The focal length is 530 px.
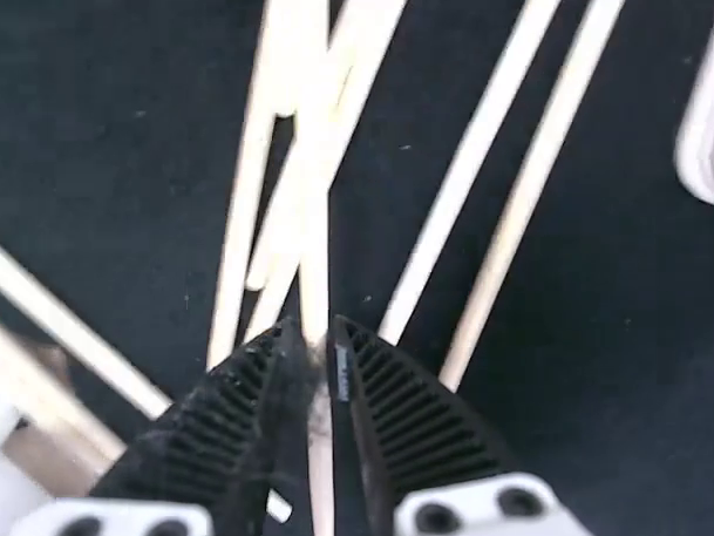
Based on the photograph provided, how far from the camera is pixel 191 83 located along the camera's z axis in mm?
115

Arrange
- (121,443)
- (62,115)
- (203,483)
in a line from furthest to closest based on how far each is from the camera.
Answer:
(121,443), (62,115), (203,483)

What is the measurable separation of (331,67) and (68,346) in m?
0.097

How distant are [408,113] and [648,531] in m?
0.173

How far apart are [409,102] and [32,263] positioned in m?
0.098

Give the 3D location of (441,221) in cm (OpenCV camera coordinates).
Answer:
(2.1, -1.2, 13.4)

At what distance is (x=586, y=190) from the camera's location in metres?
0.136

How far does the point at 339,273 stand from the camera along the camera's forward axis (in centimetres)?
13.7

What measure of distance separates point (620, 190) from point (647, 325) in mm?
43

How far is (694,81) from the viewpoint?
0.416 ft

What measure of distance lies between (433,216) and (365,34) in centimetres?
4.5

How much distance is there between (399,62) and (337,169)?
0.027 meters

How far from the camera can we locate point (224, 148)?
0.122 m

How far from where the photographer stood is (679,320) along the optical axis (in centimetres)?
15.5

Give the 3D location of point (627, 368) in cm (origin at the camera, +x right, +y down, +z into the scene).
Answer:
(8.0, 3.0, 16.0)

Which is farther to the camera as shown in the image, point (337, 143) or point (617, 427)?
point (617, 427)

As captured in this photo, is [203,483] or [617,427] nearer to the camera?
[203,483]

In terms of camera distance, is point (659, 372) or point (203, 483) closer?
point (203, 483)

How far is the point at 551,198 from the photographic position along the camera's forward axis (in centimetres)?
13.6

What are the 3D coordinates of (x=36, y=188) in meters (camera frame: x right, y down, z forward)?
(-0.073, -0.018, 0.121)

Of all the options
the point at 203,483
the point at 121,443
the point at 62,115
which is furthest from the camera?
the point at 121,443

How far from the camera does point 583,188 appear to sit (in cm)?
13.5

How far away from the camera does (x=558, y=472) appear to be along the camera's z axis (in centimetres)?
17.4
